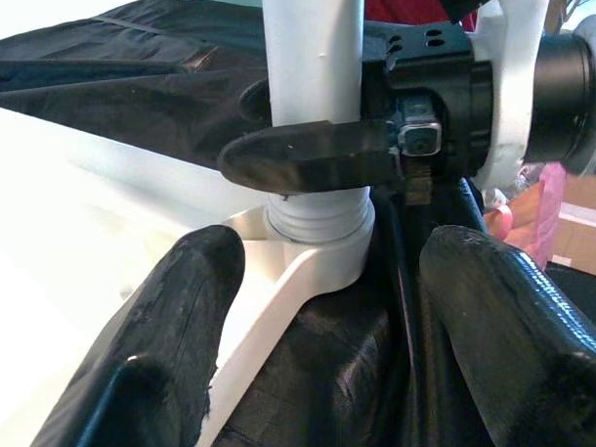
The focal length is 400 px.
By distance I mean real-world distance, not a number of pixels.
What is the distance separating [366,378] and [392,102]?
0.109 m

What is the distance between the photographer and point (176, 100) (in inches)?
13.06

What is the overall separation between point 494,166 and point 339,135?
0.055 metres

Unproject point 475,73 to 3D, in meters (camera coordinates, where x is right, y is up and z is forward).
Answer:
(0.057, 0.048, 0.126)

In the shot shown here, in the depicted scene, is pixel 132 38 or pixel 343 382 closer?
pixel 343 382

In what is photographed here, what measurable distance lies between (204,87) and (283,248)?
0.223 meters

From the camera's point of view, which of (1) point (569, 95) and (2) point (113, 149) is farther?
(2) point (113, 149)

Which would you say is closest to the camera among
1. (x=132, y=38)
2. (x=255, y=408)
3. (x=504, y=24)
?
(x=504, y=24)

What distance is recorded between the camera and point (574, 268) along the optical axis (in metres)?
0.977

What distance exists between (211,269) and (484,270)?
5.2 centimetres

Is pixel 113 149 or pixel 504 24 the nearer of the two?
pixel 504 24

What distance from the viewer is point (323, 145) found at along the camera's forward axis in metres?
0.137

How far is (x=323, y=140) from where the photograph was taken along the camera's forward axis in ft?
0.452

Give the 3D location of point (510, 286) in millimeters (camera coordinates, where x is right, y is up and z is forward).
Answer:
(36, -11, 67)

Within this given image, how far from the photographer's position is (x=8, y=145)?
0.985ft

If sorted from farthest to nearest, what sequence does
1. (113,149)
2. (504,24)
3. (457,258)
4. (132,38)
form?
(132,38) > (113,149) > (504,24) > (457,258)

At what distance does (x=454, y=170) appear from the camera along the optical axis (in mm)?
140

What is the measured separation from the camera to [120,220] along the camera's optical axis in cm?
22.3

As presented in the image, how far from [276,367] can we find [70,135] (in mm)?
219

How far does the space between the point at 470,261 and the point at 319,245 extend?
0.105m

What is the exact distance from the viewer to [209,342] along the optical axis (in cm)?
7.5

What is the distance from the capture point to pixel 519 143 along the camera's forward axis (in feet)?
0.416

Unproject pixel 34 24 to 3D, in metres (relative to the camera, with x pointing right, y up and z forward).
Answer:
(-0.385, 0.291, 0.572)
